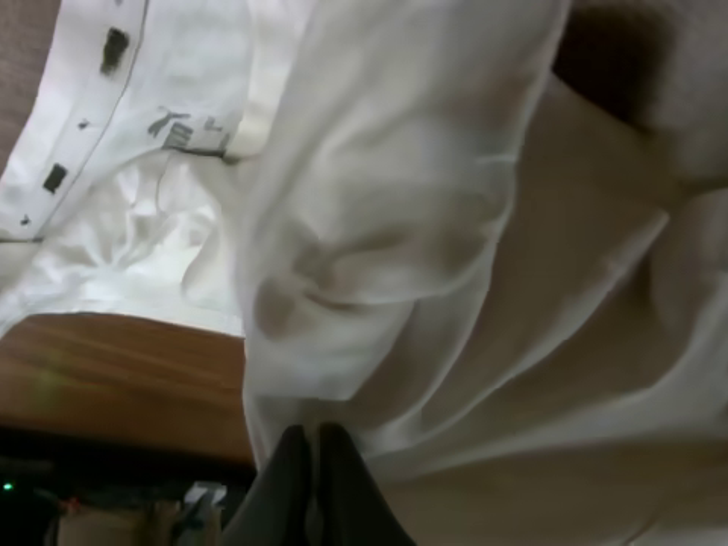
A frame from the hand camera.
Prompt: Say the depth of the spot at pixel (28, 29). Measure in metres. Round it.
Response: Depth: 0.13 m.

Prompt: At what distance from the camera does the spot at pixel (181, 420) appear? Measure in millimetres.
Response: The spot at pixel (181, 420) sits about 324 mm away.

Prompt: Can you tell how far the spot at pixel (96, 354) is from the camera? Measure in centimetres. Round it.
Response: It's roughly 26 cm from the lens.

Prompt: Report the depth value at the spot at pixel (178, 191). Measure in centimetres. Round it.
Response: The camera is 15 cm from the spot at pixel (178, 191).

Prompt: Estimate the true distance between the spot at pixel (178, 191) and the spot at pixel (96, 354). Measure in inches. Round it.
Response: About 6 in apart.

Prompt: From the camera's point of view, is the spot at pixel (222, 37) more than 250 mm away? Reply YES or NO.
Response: NO

